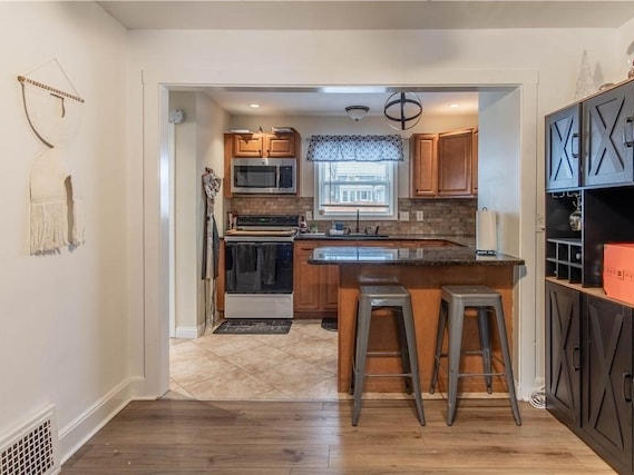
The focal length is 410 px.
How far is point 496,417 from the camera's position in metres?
2.36

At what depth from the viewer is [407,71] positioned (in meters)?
2.55

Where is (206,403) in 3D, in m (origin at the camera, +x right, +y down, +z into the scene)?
(-0.70, 1.06, 2.60)

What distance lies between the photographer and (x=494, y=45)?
254 cm

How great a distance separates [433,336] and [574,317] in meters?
0.83

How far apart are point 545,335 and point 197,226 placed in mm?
3063

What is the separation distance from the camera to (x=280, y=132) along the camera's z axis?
16.1 feet

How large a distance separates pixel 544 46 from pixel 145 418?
3.32m

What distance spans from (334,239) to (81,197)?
2.84m

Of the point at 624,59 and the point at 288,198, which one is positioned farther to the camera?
the point at 288,198

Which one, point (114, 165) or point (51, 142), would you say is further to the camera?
point (114, 165)

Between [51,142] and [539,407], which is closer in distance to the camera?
[51,142]

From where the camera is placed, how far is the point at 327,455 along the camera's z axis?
201cm

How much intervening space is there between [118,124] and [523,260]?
8.58ft

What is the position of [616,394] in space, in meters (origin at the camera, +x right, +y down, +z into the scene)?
(1.37, 0.72, 1.83)

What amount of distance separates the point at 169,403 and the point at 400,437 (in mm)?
1450

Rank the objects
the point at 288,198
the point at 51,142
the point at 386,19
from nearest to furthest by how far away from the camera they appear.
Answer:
the point at 51,142, the point at 386,19, the point at 288,198

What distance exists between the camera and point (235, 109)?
483cm

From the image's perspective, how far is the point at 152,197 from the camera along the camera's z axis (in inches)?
103

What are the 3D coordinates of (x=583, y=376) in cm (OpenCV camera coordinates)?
(138, 72, 207)

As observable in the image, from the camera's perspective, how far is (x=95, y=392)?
229cm

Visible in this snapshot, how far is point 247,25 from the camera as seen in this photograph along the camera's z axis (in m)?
2.50

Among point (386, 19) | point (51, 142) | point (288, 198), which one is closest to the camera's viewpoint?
point (51, 142)
